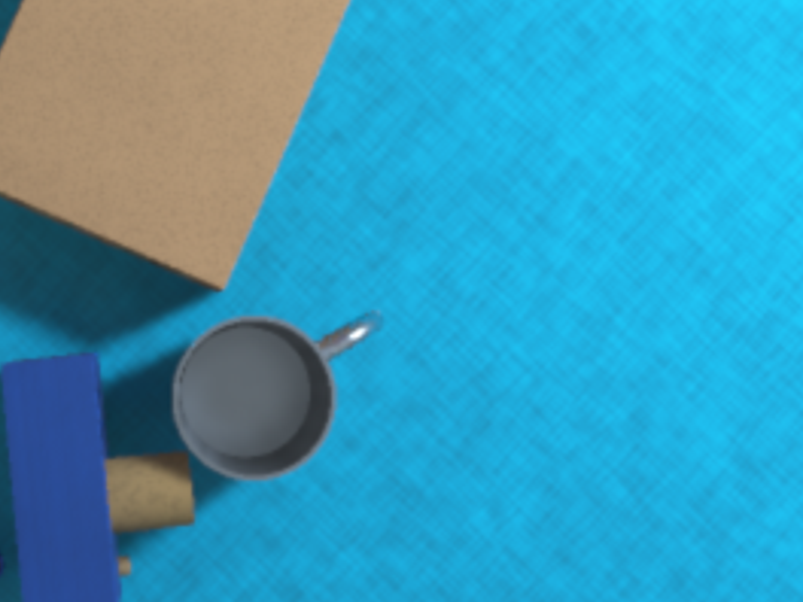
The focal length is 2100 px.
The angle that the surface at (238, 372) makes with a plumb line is 90 degrees.
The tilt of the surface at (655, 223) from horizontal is 0 degrees.
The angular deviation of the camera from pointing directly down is 7 degrees.
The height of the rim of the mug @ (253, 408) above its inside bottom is 101 millimeters.
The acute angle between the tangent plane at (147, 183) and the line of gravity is 90 degrees.
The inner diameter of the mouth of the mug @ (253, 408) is 79 millimeters.
